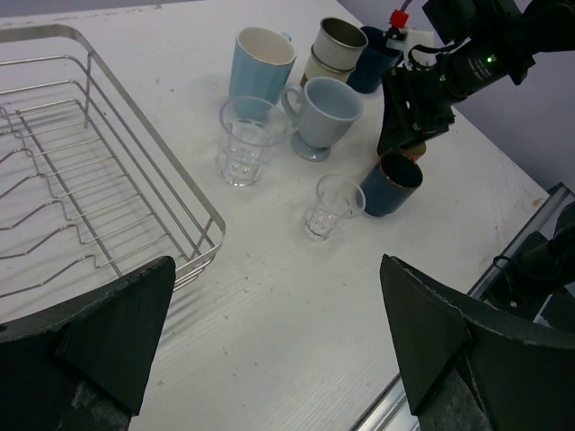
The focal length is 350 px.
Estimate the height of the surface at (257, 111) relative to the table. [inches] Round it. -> 3 inches
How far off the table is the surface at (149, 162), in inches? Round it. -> 0 inches
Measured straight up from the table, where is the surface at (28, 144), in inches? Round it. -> 0 inches
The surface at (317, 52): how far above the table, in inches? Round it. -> 4 inches
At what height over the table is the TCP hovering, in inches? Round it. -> 9 inches
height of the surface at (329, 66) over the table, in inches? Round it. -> 3 inches
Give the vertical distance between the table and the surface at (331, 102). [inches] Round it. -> 3 inches
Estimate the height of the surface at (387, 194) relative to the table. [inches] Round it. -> 2 inches
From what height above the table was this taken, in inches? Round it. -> 15 inches
